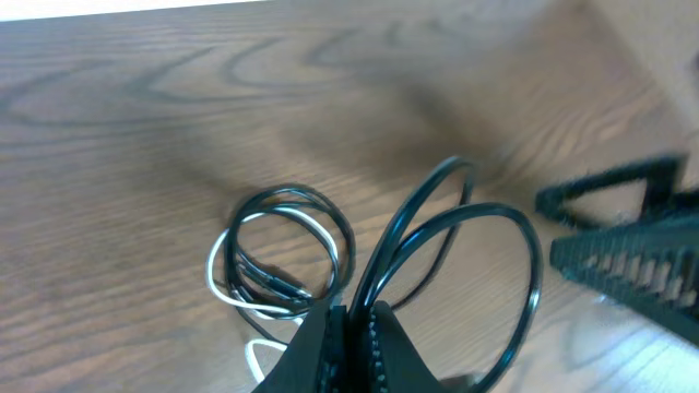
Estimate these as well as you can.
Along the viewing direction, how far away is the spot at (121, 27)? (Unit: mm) ~378 mm
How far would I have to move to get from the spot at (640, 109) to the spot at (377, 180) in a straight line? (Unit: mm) ~567 mm
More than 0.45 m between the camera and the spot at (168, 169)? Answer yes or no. no
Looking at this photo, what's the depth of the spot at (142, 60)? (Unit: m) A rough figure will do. ~0.37 m
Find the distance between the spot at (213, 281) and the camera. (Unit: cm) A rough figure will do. ~31 cm
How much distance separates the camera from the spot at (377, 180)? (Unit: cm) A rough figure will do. ~41 cm
